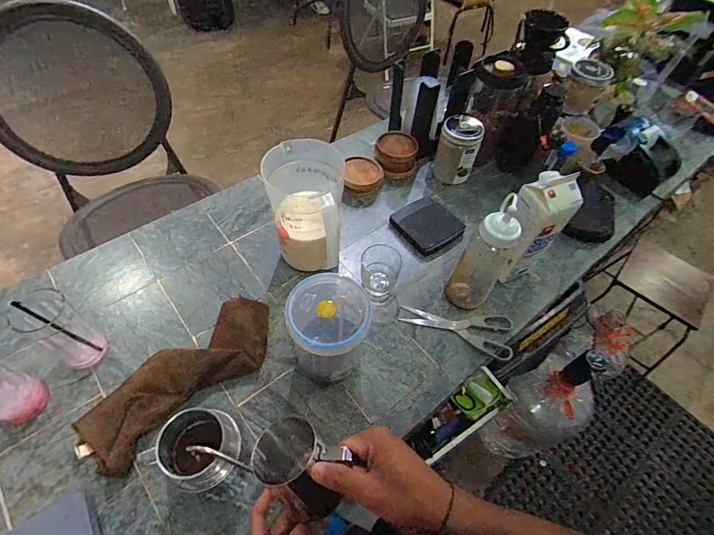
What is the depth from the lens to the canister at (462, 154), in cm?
87.0
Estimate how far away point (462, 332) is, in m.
0.675
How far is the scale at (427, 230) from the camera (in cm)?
79.3
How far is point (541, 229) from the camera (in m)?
0.629
